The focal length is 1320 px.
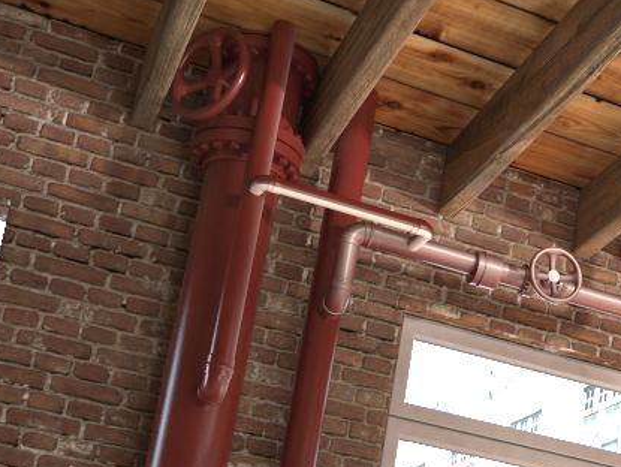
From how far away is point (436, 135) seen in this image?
5.19 metres

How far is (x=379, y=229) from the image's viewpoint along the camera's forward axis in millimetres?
4615

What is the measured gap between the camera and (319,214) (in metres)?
5.01

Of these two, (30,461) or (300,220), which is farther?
(300,220)

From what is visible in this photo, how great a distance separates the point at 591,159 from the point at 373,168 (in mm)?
849

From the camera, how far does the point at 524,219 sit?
526 cm

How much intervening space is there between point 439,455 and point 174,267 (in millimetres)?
1189

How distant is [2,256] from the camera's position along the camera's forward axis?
4.64 m

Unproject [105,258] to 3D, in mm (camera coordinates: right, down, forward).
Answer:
(-692, 94, 4734)

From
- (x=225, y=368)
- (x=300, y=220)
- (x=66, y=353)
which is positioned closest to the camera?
(x=225, y=368)

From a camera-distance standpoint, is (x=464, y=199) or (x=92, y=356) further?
(x=464, y=199)

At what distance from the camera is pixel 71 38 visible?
4963 mm

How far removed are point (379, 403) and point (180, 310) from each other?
83cm

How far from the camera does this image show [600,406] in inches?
204

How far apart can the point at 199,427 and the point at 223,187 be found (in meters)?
0.83

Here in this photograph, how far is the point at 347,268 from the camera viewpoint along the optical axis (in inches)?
179

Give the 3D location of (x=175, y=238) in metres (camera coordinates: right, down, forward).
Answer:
(-0.47, 0.03, 4.83)

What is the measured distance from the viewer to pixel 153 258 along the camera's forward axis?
4785 mm

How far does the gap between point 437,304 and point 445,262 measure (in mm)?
396

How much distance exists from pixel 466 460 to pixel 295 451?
0.83 meters

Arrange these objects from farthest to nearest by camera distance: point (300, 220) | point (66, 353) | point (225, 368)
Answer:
point (300, 220) > point (66, 353) > point (225, 368)

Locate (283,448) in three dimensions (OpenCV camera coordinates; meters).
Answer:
(-0.09, 0.72, 4.47)

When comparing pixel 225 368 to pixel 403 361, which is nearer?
pixel 225 368
